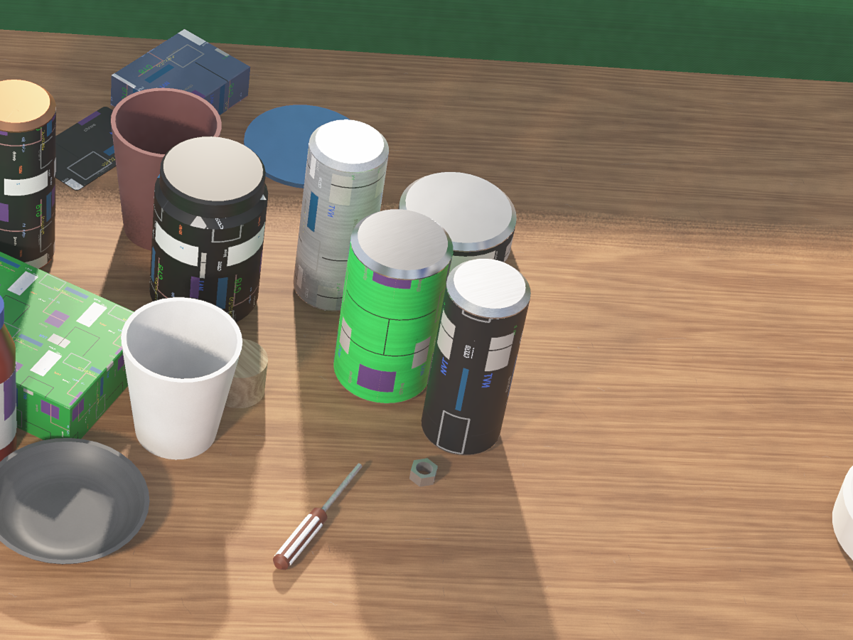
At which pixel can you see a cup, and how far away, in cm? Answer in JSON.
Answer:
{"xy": [180, 353], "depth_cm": 136.0}

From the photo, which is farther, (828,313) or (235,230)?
(828,313)

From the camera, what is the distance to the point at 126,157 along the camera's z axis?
4.682 ft

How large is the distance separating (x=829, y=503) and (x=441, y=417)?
26.5cm

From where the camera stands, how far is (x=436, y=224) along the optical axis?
1360mm

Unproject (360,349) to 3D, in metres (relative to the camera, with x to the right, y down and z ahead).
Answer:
(-0.043, 0.019, 1.375)

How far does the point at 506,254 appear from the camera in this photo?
151.5cm

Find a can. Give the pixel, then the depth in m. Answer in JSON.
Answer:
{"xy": [336, 205], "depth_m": 1.394}

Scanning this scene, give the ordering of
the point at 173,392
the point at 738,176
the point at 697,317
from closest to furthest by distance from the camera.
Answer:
1. the point at 173,392
2. the point at 697,317
3. the point at 738,176

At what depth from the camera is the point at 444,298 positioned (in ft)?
4.307

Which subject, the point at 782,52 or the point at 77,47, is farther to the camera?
the point at 782,52

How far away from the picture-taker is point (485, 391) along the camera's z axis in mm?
1337

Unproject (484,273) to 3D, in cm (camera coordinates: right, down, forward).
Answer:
(3.6, -2.9, 131.4)

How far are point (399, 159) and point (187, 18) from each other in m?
0.403

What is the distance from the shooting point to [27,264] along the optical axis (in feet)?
4.598

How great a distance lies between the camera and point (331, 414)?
1.395 meters

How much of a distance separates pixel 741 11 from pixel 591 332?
0.577m

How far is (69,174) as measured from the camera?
5.029ft

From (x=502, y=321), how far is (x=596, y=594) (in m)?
0.181
